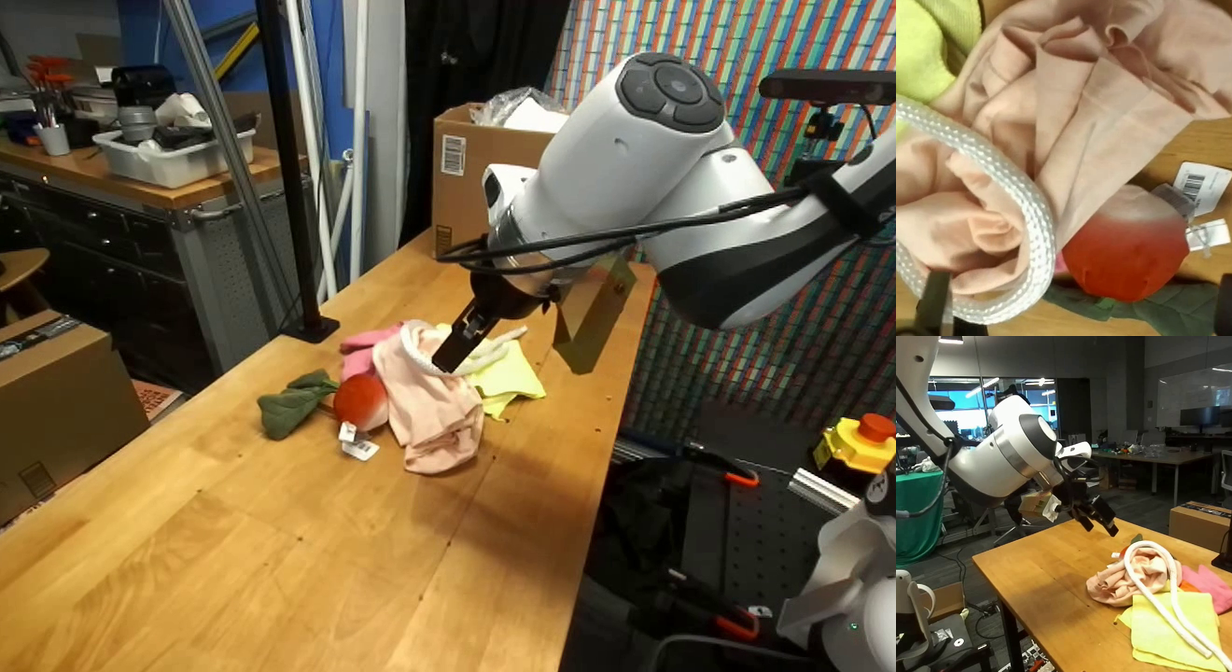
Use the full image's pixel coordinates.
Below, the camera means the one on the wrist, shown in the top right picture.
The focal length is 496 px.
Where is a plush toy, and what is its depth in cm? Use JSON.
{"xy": [1128, 245], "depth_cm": 30.9}
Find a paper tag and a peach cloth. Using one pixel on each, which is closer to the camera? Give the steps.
Paper tag: at (1204, 185), depth ≈ 33.5 cm
Peach cloth: at (1078, 110), depth ≈ 23.6 cm
Depths: 23.6 < 33.5
Closer: peach cloth
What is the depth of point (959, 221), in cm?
28.4
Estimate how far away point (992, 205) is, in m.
0.272
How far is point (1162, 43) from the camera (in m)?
0.264
